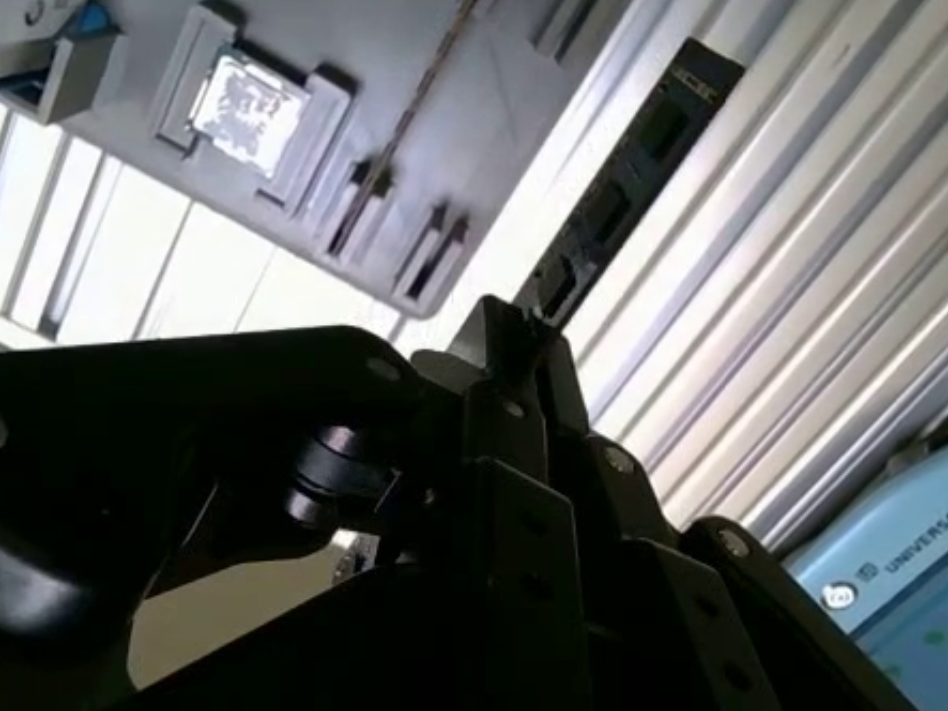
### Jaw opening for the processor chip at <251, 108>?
36 millimetres wide.

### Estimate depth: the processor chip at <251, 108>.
It's roughly 317 millimetres from the lens.

